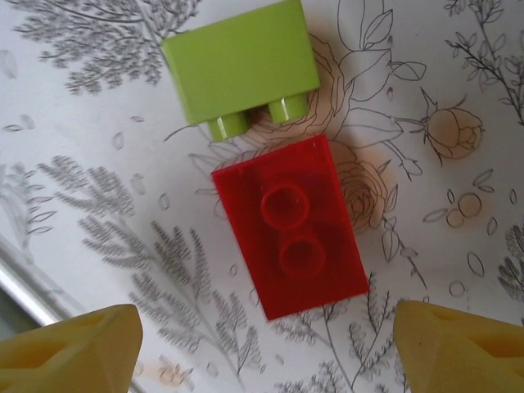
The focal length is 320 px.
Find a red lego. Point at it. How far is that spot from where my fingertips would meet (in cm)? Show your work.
Where the fingertips would meet: pixel (268, 318), depth ≈ 9.3 cm
Red lego: pixel (282, 200), depth ≈ 9.1 cm
Forward = object depth − fingertip depth = 9.1 − 9.3 = -0.2 cm
Right of the fingertips ≈ 0.4 cm
Down from the fingertips ≈ -3.4 cm
Total distance = √(forward² + right² + down²) = √((-0.2)² + 0.4² + (-3.4)²) = 3.4 cm
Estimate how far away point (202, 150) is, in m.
0.105
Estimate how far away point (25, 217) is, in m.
0.110
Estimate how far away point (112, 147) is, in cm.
10.4
